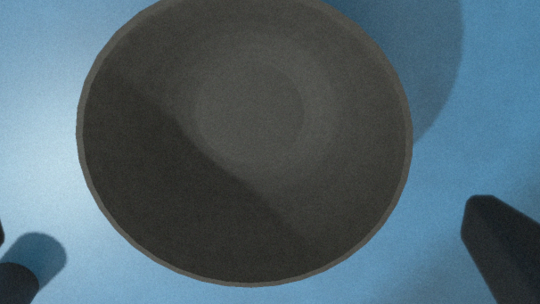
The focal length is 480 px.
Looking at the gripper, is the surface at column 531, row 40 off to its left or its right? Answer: right
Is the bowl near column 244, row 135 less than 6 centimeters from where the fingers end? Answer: nope
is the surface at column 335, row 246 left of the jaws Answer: nope
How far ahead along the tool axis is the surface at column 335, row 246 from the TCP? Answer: about 9.9 centimeters
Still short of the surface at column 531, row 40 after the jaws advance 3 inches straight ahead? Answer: yep
